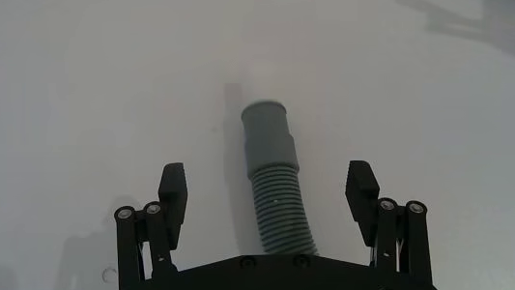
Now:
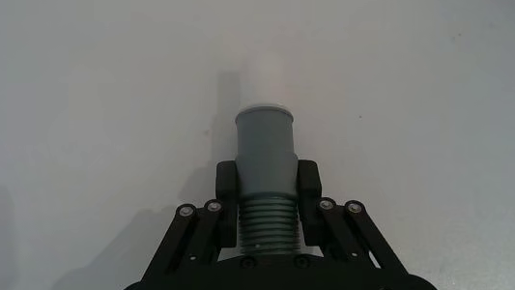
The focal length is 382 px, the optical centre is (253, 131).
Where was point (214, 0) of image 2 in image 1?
[211, 28]
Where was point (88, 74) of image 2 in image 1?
[117, 91]
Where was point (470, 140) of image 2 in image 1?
[428, 122]
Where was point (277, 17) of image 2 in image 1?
[263, 38]
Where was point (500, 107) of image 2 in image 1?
[454, 94]
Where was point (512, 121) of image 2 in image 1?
[464, 104]
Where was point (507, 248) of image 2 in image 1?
[465, 204]
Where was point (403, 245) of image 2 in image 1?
hidden
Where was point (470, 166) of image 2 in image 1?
[429, 142]
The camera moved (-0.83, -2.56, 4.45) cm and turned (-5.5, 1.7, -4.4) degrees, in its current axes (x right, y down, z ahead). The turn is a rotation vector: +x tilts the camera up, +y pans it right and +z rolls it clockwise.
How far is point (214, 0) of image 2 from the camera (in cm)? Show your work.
Same point in image 1: (211, 28)
Lens distortion: small
Without the rotation = (211, 28) rotated by (5.5, -1.7, 4.4) degrees = (208, -16)
Disparity in y = -16 - 0 = -16 px
Pixels from centre = -16 - 131 = -147 px
Depth = (focal length * move down - pixels from centre * move ahead) / disparity = (382 * (-2.56) - (-147) * 4.45) / (-16) = (-977.92 - (-654.15)) / (-16) = -323.77 / (-16) = 20.2 cm
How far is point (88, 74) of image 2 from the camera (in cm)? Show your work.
Same point in image 1: (117, 91)
Lens distortion: small
Without the rotation = (117, 91) rotated by (5.5, -1.7, 4.4) degrees = (107, 42)
Disparity in y = 42 - 74 = -32 px
Pixels from centre = 42 - 131 = -89 px
Depth = (focal length * move down - pixels from centre * move ahead) / disparity = (382 * (-2.56) - (-89) * 4.45) / (-32) = (-977.92 - (-396.05)) / (-32) = -581.87 / (-32) = 18.2 cm
